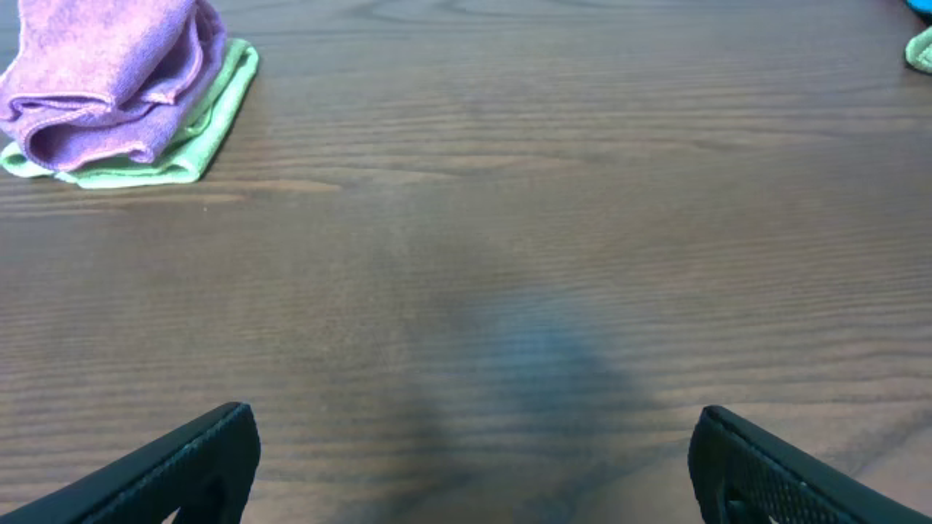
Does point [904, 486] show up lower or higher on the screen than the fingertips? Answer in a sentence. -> In the photo, point [904, 486] appears lower than the fingertips.
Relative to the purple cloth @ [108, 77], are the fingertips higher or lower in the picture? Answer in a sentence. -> In the picture, the fingertips appear lower than the purple cloth @ [108, 77].
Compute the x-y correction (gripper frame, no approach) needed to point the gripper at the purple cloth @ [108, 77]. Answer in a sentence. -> The in-plane displacement from the gripper axis to the purple cloth @ [108, 77] amounts to 0.199 m to the left and 0.050 m up.
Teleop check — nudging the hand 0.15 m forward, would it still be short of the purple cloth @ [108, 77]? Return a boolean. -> True
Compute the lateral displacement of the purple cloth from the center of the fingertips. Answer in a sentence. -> The side-to-side move that centers the gripper on the purple cloth is 0.199 m to the left.
